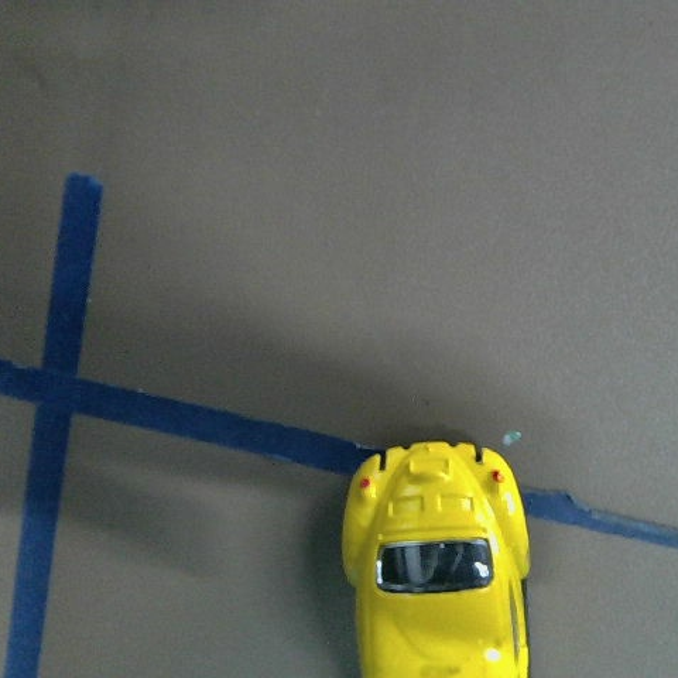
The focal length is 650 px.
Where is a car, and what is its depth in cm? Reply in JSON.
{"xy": [437, 537], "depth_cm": 14.8}
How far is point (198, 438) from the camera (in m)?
0.181
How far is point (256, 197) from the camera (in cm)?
17.0
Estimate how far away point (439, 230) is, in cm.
17.1
